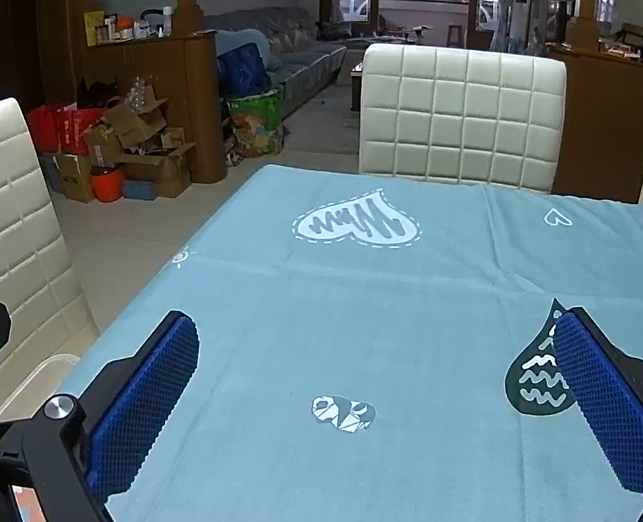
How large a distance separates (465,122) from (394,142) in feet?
0.47

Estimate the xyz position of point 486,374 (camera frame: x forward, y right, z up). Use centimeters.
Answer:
(36.1, 14.4, -10.5)

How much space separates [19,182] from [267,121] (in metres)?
2.26

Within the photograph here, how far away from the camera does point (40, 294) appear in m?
0.66

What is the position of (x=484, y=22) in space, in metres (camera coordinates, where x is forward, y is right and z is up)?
(4.641, 2.037, 3.002)

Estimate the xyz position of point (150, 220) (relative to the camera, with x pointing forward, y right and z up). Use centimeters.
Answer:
(215.7, -90.1, 18.9)

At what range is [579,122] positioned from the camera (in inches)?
66.93

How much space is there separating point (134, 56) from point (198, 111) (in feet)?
1.76

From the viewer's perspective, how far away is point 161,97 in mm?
2239

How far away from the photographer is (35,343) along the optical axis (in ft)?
2.16

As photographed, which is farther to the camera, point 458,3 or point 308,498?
point 458,3

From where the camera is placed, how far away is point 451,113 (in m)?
0.75

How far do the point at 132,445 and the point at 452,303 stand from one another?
1.322 feet

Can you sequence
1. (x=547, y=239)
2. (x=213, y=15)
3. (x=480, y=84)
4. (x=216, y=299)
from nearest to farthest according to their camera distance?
(x=216, y=299) → (x=547, y=239) → (x=480, y=84) → (x=213, y=15)

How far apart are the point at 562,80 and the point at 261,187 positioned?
573mm

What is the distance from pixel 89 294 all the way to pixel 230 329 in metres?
1.53

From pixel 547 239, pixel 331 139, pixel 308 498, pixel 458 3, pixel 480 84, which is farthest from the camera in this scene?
pixel 458 3

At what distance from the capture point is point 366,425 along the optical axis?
1.079 ft

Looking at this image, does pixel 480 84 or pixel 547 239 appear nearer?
pixel 547 239

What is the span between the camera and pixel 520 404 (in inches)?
12.87

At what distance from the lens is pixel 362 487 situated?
0.930ft

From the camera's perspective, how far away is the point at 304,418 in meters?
0.34

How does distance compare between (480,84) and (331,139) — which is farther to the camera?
(331,139)
